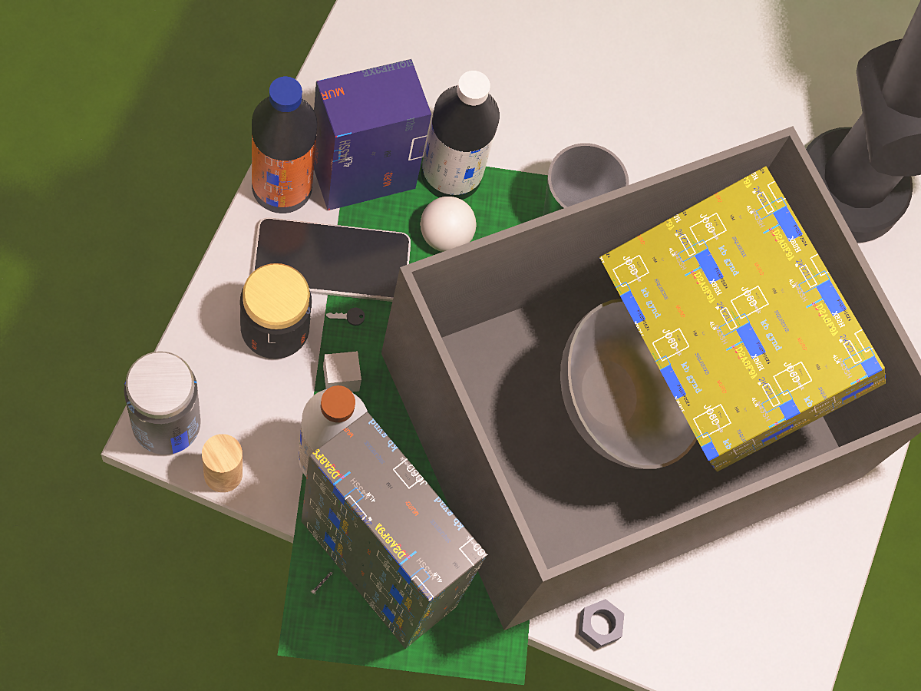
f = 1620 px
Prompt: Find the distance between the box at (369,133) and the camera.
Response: It's about 1.53 m away.

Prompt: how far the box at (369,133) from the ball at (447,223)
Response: Close to 0.14 m.

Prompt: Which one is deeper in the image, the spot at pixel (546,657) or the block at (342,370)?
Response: The spot at pixel (546,657), by depth.

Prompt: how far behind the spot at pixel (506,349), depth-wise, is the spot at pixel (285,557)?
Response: The spot at pixel (285,557) sits 0.56 m further back.

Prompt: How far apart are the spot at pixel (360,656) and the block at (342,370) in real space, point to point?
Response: approx 0.27 m

